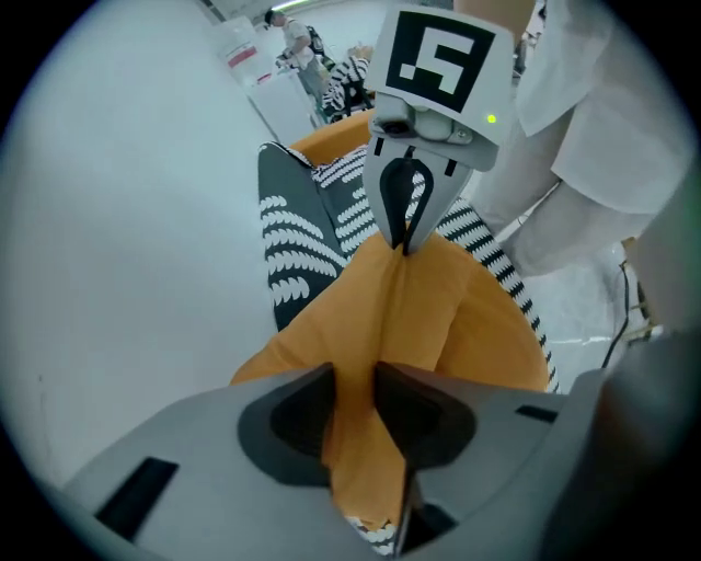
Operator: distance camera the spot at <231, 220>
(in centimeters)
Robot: 27.8 cm
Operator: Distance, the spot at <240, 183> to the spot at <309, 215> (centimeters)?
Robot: 21.3 cm
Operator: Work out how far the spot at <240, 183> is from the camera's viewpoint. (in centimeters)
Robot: 34.0 cm
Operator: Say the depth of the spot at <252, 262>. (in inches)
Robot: 11.4 in
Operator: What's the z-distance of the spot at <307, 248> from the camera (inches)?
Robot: 15.0 in
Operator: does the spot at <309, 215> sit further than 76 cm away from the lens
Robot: No
